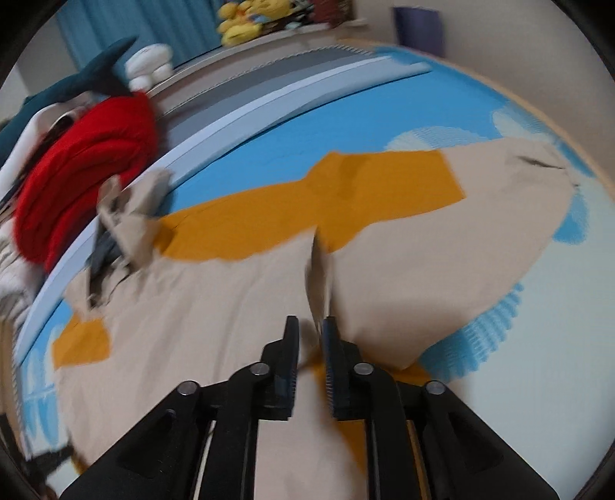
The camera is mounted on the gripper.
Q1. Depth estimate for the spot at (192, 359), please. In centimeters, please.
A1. 21.1 centimeters

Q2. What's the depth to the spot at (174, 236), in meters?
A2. 0.297 meters

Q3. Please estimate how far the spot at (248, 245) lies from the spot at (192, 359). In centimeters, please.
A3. 14.1 centimeters

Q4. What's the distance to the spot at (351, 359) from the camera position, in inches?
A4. 3.4 inches

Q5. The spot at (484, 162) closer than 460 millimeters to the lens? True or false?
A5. true

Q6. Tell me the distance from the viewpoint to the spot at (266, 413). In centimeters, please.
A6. 6.8 centimeters

